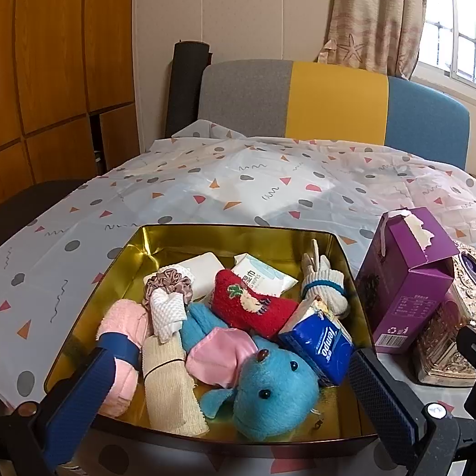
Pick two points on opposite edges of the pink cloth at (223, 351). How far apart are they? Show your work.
Real size ≈ 5.6 cm
Edges: (202, 382), (238, 329)
Size in the image = √((238 - 202)² + (382 - 329)²) = 64 px
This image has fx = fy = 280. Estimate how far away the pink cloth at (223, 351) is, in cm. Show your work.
Distance from the camera = focal length × real size / size in the image = 280 × 5.6 / 64 = 24.5 cm
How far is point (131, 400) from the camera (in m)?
0.213
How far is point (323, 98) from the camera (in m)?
0.864
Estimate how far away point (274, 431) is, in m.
0.185
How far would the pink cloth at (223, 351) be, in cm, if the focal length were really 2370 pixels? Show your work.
Distance from the camera = focal length × real size / size in the image = 2370 × 5.6 / 64 = 207.4 cm
